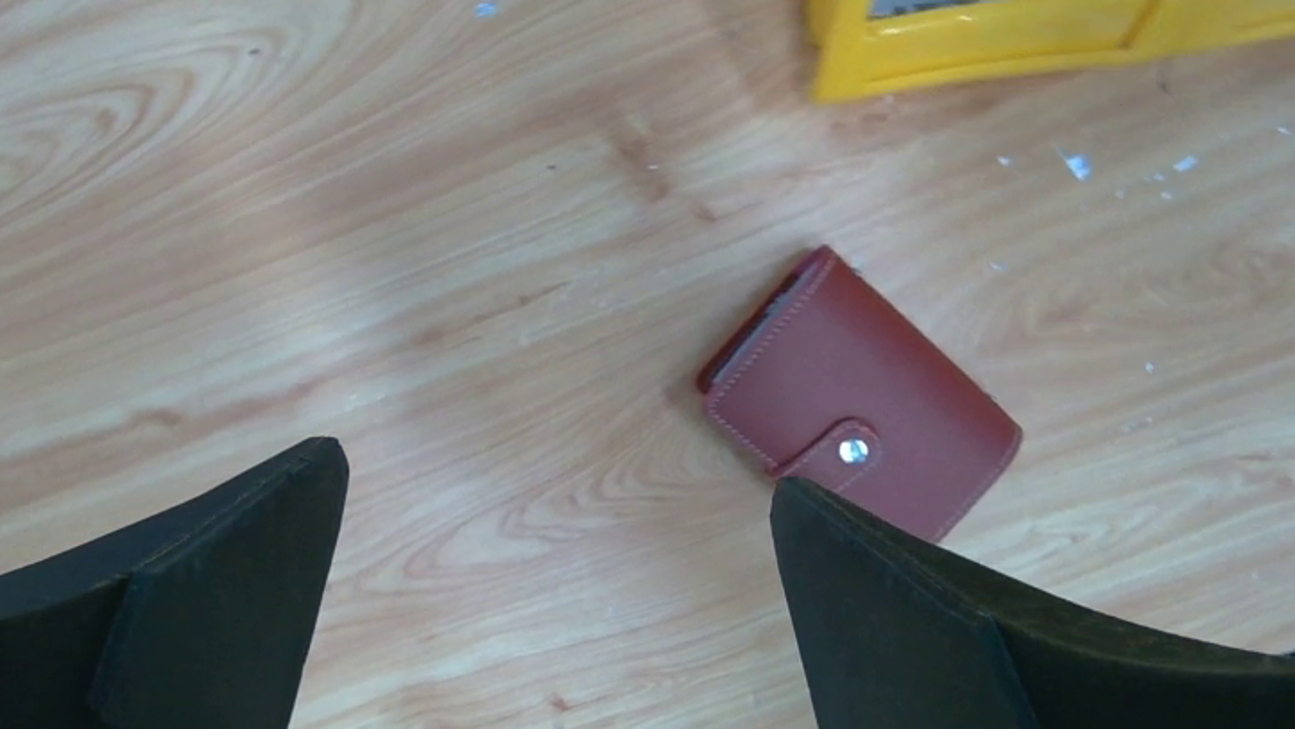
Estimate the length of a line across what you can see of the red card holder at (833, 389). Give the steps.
Physical size ~ 10.7 cm
Opposite edges: (753, 319), (966, 513)
Size in the image = sqrt((966 - 753)**2 + (513 - 319)**2) = 288 px
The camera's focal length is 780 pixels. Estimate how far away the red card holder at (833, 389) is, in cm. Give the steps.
Distance = focal length * physical size / size in the image = 780 * 10.7 / 288 = 29.0 cm
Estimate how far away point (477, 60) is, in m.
0.284
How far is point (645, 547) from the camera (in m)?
0.312
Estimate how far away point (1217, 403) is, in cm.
30.6
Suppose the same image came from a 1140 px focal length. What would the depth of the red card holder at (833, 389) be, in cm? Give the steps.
Distance = focal length * physical size / size in the image = 1140 * 10.7 / 288 = 42.4 cm
